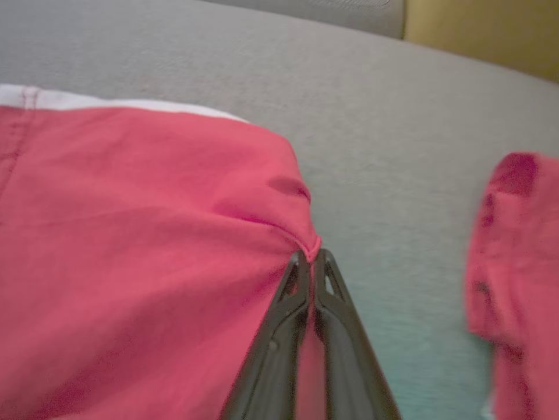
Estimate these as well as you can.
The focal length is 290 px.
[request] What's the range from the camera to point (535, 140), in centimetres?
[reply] about 24.5 centimetres
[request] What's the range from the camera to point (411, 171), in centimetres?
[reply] about 20.4 centimetres
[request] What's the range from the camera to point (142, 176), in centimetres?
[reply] about 13.9 centimetres
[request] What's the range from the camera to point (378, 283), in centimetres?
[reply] about 15.9 centimetres
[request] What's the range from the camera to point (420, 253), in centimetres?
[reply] about 17.0 centimetres
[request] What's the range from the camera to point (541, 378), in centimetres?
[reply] about 10.7 centimetres
